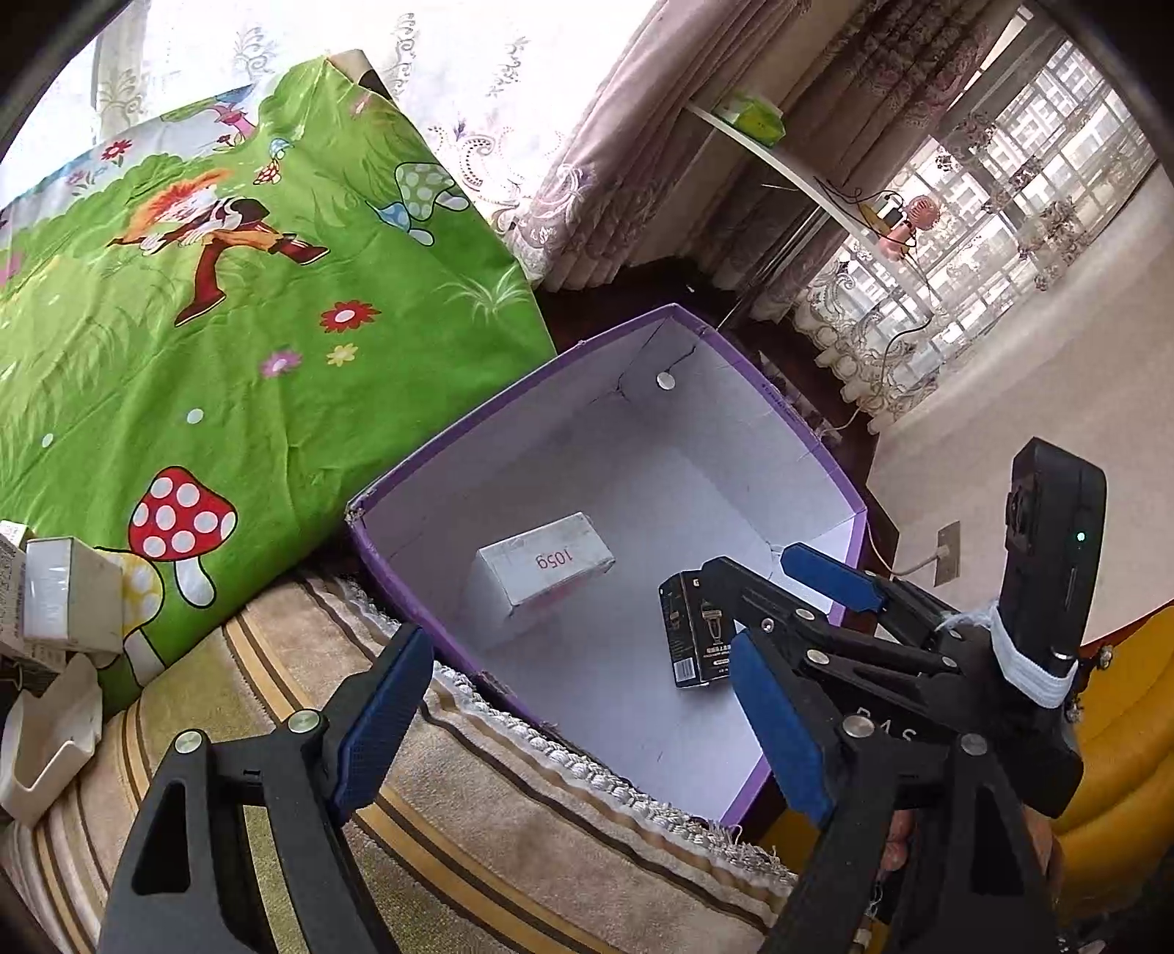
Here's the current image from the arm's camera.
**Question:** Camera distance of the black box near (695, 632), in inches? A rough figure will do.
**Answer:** It's 12 in away.

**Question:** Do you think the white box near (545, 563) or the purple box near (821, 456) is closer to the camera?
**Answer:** The nearer one is the white box.

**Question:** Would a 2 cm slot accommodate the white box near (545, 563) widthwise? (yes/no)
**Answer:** No

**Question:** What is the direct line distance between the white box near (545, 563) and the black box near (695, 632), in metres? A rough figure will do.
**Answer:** Somewhere around 0.15 m.

